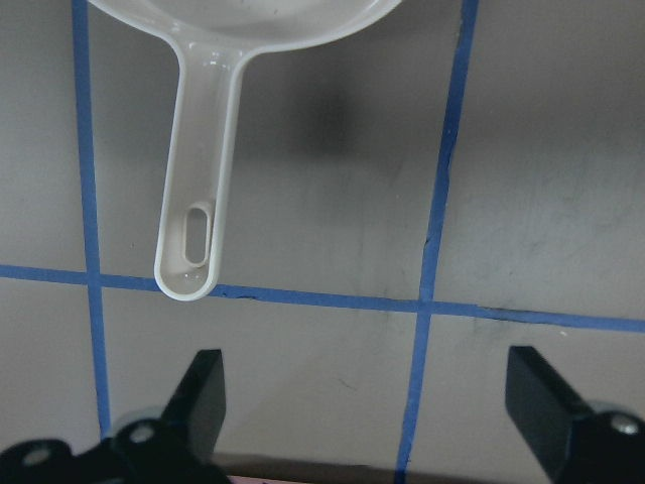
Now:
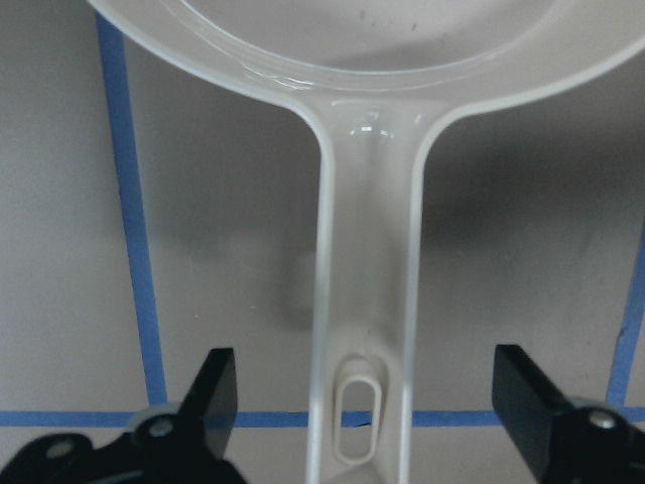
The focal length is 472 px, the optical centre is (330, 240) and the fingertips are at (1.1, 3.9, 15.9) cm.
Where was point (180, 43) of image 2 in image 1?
[115, 4]
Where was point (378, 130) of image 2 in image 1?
[220, 64]
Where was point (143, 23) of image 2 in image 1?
out of view
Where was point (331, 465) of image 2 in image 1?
[177, 263]
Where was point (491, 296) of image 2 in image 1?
[332, 205]
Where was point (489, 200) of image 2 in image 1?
[328, 134]
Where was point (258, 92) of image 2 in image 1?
[148, 28]
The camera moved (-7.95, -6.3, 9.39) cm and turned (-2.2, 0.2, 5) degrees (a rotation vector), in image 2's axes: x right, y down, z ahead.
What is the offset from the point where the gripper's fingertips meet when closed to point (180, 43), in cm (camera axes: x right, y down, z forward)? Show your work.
In image 1: (115, 4)
Lens distortion: small
Corrected for the turn = (115, 4) rotated by (2.2, -0.2, -5) degrees = (88, 1)
Parallax in x = 88 - 180 = -92 px
Pixels from centre = 88 - 330 = -242 px
Depth = (focal length * move right - pixels from centre * move ahead) / parallax = (472 * (-7.95) - (-242) * 9.39) / (-92) = (-3752.4 - (-2272.38)) / (-92) = -1480.02 / (-92) = 16.1 cm
Right of the camera = (x - centre x) * depth / focal length = (180 - 330) * 16.1 / 472 = -5.1 cm
Down from the camera = (y - centre y) * depth / focal length = (43 - 240) * 16.1 / 472 = -6.7 cm
From the fingertips = (right, down, depth) - fingertips = (-5.1, -6.7, 16.1) - (1.1, 3.9, 15.9) = (-6.2, -10.6, 0.2) cm
Would closing now pinch that exact spot? no
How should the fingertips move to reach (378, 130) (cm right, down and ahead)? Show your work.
In image 1: (220, 64)
Lens distortion: small
Corrected for the turn = (220, 64) rotated by (2.2, -0.2, -5) degrees = (201, 53)
Parallax in x = 201 - 378 = -177 px
Pixels from centre = 201 - 330 = -129 px
Depth = (focal length * move right - pixels from centre * move ahead) / parallax = (472 * (-7.95) - (-129) * 9.39) / (-177) = (-3752.4 - (-1211.31)) / (-177) = -2541.09 / (-177) = 14.4 cm
Right of the camera = (x - centre x) * depth / focal length = (378 - 330) * 14.4 / 472 = 1.5 cm
Down from the camera = (y - centre y) * depth / focal length = (130 - 240) * 14.4 / 472 = -3.4 cm
From the fingertips = (right, down, depth) - fingertips = (1.5, -3.4, 14.4) - (1.1, 3.9, 15.9) = (0.4, -7.3, -1.5) cm
Would closing now pinch that exact spot? no
